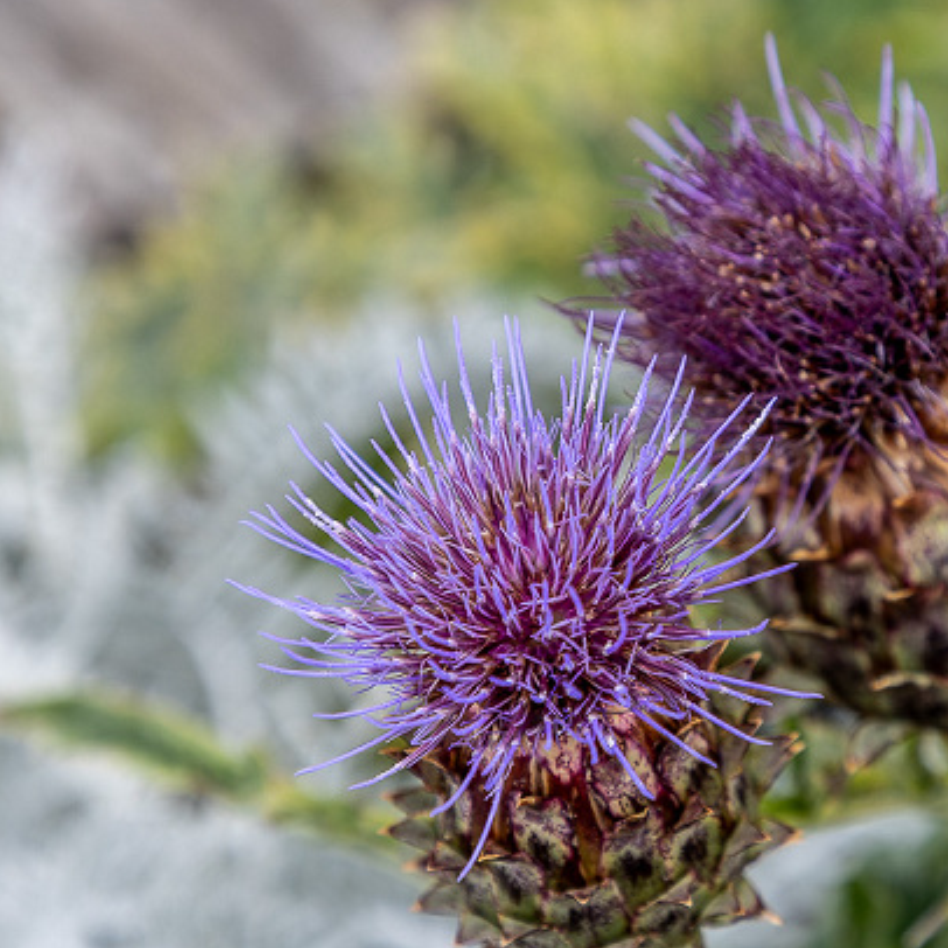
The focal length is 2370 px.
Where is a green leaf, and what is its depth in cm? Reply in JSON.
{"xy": [192, 760], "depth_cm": 26.7}
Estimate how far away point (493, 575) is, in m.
0.208
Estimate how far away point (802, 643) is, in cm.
23.5
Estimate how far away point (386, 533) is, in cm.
21.1
